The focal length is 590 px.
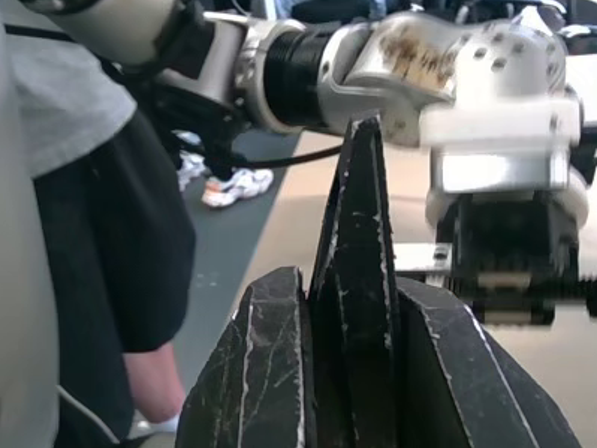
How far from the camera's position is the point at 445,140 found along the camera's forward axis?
0.21 m

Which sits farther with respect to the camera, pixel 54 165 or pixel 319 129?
pixel 54 165

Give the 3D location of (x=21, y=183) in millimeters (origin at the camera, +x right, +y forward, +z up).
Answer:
(-105, 224, 15)

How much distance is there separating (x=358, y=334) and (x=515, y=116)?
15.3 centimetres

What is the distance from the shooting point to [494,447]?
57mm

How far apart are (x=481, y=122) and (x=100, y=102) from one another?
0.54m

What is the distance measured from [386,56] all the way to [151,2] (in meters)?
0.12

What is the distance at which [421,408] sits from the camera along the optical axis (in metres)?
0.07

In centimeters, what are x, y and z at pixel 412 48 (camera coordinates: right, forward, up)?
(5.6, 28.4, 8.5)

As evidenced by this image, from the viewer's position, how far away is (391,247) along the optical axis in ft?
0.26

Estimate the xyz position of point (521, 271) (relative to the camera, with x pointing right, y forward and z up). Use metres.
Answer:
(0.079, 0.205, -0.017)

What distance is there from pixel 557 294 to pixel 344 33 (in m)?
0.17

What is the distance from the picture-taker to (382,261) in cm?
7.7

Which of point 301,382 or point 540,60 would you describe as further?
point 540,60

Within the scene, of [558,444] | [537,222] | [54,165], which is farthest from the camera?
[54,165]

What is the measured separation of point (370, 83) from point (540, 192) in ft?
0.39

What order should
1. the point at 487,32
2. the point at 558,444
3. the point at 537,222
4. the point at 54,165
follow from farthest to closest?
the point at 54,165
the point at 487,32
the point at 537,222
the point at 558,444

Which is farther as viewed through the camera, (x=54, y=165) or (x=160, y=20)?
(x=54, y=165)

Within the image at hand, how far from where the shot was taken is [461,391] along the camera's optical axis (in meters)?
0.06

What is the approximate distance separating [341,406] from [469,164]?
0.474ft

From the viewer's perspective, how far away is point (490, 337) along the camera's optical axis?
72mm

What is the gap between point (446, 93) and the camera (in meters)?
0.27

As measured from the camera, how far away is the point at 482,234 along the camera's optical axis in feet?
0.68
